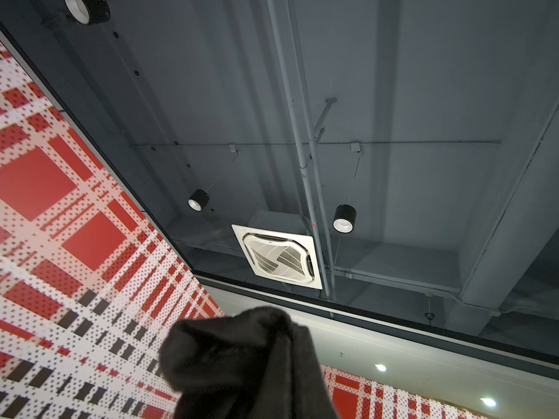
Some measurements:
### Judge whether the cloth @ <242, 370> lies more than 0.054 m away from the camera. Return a boolean.
true

### Depth estimate for point <333, 49>, please. Give it in m.
1.90

### From the viewpoint of this shot, is point <239, 130> under 5 m away? Return a boolean.
true

### What's the depth of point <74, 136> in this frame? Give it in m.
0.37

### Which is further off, point <226, 171> or point <421, 305>?
point <226, 171>

### What's the camera's distance to point <226, 154>? Give it in m.
3.14

